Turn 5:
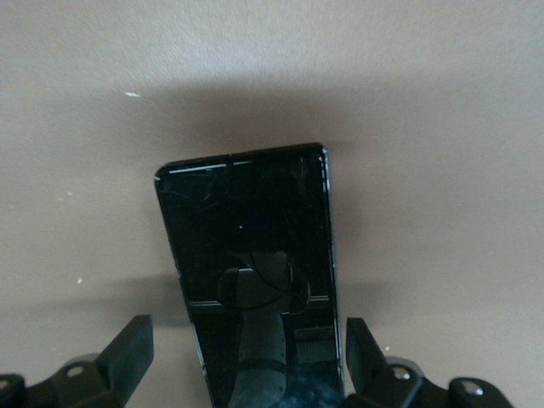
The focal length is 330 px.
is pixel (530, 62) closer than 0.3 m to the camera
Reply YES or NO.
YES
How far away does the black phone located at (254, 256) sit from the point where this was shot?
0.143 m
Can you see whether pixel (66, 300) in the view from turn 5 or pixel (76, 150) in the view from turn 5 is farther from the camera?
pixel (66, 300) in the view from turn 5
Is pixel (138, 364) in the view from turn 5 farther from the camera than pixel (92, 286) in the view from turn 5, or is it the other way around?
pixel (92, 286) in the view from turn 5
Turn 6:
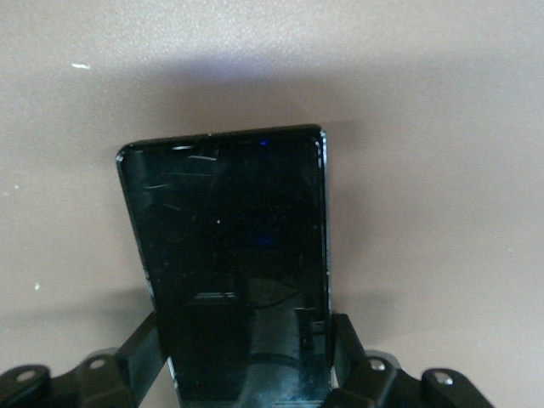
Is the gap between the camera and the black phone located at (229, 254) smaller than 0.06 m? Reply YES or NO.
NO
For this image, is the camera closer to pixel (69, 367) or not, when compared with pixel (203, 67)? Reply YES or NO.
NO
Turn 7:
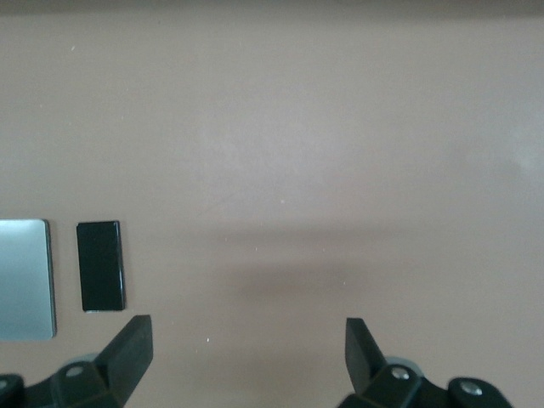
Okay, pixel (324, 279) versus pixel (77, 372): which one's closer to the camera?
pixel (77, 372)
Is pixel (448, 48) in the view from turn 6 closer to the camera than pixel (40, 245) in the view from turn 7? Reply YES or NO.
YES
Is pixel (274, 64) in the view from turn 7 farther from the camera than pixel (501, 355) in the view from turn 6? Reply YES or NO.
YES
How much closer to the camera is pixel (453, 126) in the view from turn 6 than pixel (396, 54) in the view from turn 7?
0.423 m
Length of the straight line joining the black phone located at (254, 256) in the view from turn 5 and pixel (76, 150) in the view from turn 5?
0.087 m
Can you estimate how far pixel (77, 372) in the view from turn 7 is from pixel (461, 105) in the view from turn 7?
0.622 m
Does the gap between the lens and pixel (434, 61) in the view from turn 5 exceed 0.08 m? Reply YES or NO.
YES
